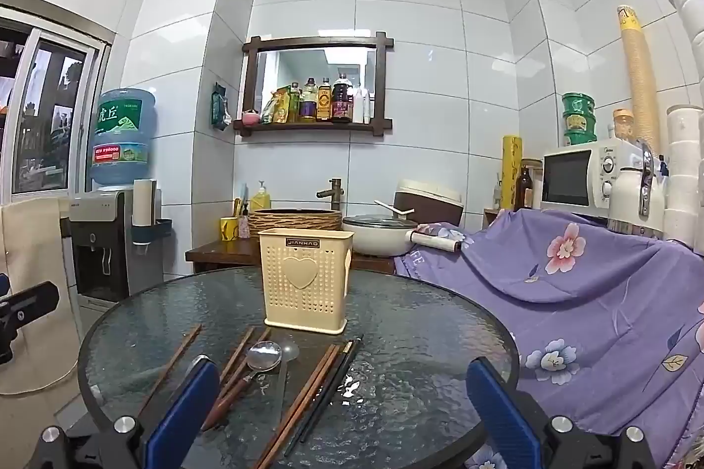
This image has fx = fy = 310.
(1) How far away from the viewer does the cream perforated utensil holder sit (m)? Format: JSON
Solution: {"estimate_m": 0.469}
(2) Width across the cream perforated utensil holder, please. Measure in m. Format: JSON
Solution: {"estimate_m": 0.139}
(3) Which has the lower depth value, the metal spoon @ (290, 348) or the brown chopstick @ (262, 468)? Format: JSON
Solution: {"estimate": "brown chopstick"}
